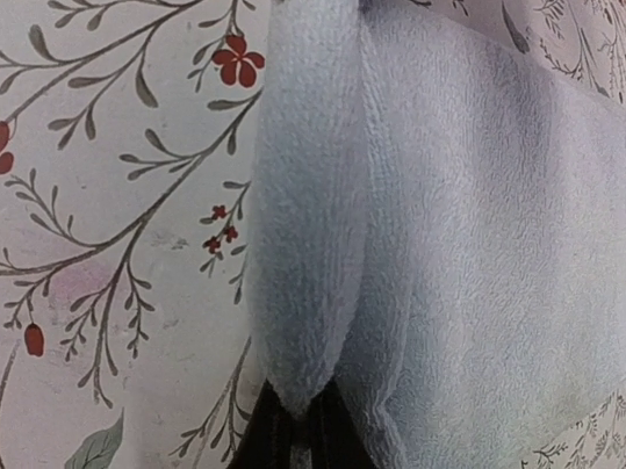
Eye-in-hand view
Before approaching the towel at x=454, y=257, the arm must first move 5 cm to the right and 1 cm up.
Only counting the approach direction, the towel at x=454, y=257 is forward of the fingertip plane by 4 cm.
